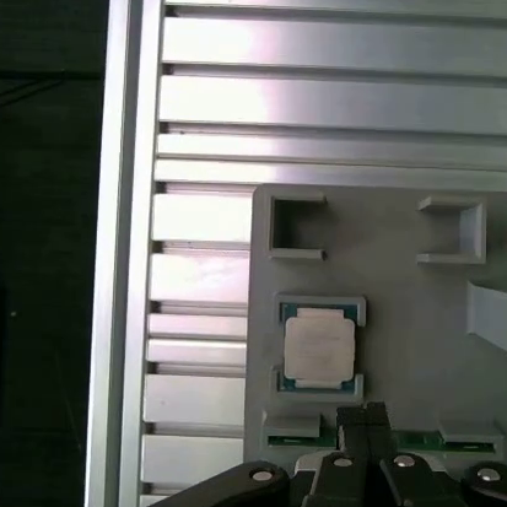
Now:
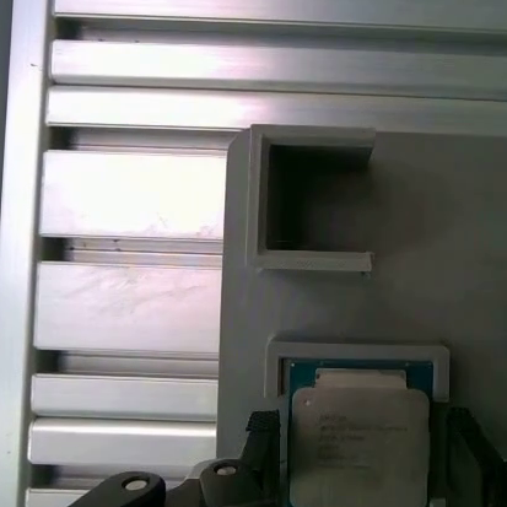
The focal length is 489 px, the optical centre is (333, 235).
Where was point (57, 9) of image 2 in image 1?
[160, 117]
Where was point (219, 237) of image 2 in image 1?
[247, 241]
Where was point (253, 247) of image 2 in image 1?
[266, 247]
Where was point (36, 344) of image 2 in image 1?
[150, 298]
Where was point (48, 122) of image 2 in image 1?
[155, 179]
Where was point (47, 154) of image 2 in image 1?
[155, 196]
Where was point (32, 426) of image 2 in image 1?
[148, 342]
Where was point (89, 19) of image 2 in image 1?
[177, 122]
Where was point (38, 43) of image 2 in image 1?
[150, 135]
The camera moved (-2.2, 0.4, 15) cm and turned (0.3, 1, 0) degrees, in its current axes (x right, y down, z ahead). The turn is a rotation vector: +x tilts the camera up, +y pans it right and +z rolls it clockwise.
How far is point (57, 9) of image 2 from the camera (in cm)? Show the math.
Same point in image 1: (160, 117)
Lens distortion: too large to triangulate
Depth ≈ 17.6 cm
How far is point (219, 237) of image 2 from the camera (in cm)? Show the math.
Same point in image 1: (247, 241)
Lens distortion: small
With the camera's turn undone = (247, 241) rotated by (-0.3, -1, 0) degrees = (238, 244)
Shift in x = 238 − 219 = 19 px
Pixels from centre = 238 − 333 = -95 px
Depth = (focal length × move right − pixels from centre × move ahead) / shift = (489 × (-2.2) − (-95) × 15) / 19 = (-1075.8 − (-1425)) / 19 = 349.2 / 19 = 18.4 cm
